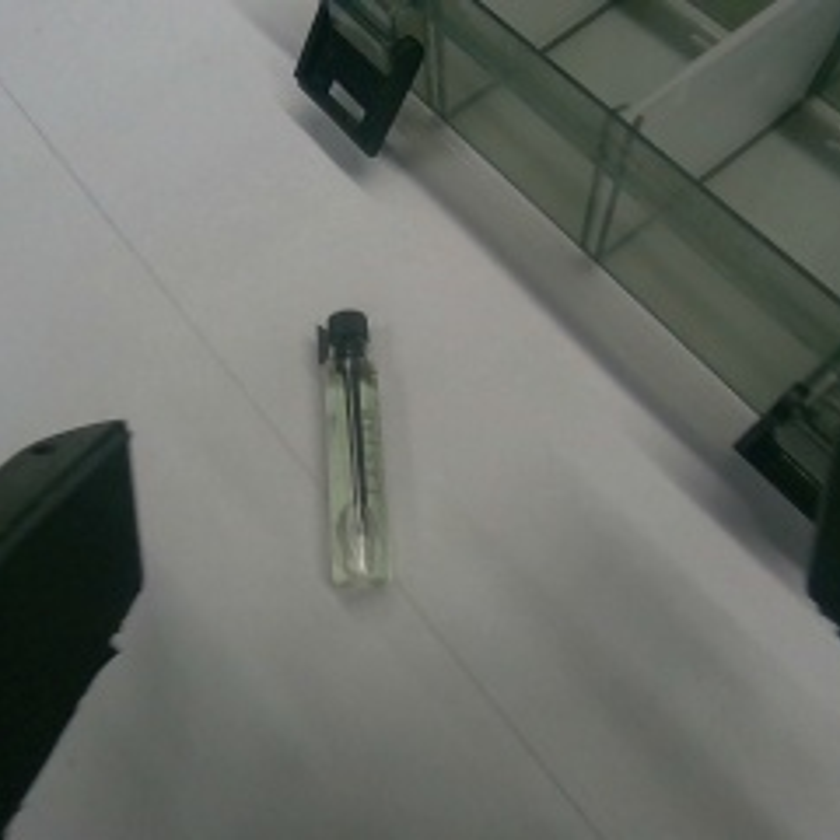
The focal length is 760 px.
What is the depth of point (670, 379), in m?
0.14
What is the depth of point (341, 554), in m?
0.13
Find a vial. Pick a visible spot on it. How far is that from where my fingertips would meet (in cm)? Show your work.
Where the fingertips would meet: pixel (461, 463), depth ≈ 11.2 cm
Vial: pixel (355, 453), depth ≈ 13.9 cm
Forward = object depth − fingertip depth = 13.9 − 11.2 = 2.7 cm
Right of the fingertips ≈ -1.7 cm
Down from the fingertips ≈ 0.0 cm
Total distance = √(forward² + right² + down²) = √(2.7² + (-1.7)² + 0.0²) = 3.2 cm
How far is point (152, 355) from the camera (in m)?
0.16
